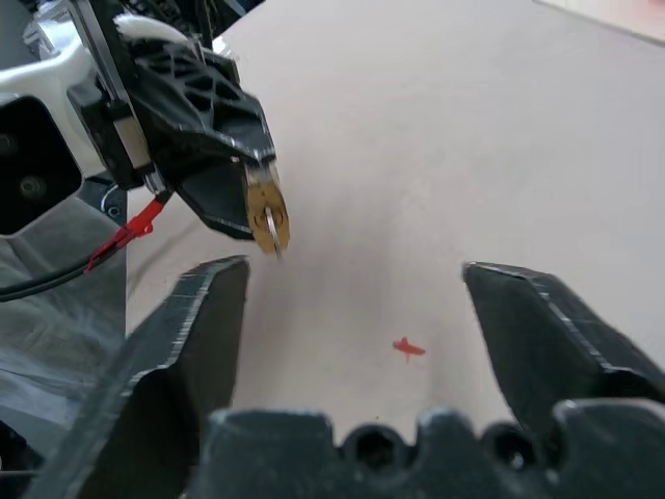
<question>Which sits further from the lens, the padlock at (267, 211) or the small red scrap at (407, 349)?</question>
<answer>the small red scrap</answer>
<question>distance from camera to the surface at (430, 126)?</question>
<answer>11.4 inches</answer>
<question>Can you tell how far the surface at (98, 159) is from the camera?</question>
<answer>6.4 inches</answer>
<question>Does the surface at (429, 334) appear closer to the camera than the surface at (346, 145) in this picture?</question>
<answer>yes</answer>
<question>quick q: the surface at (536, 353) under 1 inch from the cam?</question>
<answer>no</answer>
